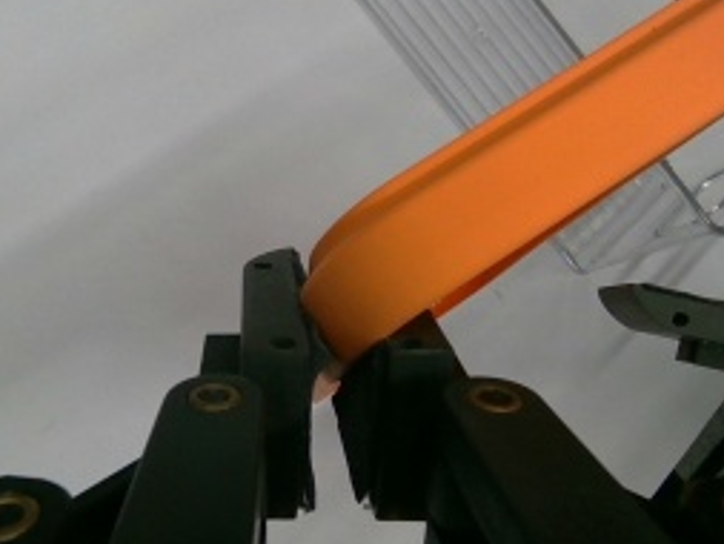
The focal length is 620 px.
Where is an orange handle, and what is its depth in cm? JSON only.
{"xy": [459, 216], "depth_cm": 8.4}
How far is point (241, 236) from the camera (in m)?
0.26
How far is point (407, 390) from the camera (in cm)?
8.0
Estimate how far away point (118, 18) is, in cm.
26.3
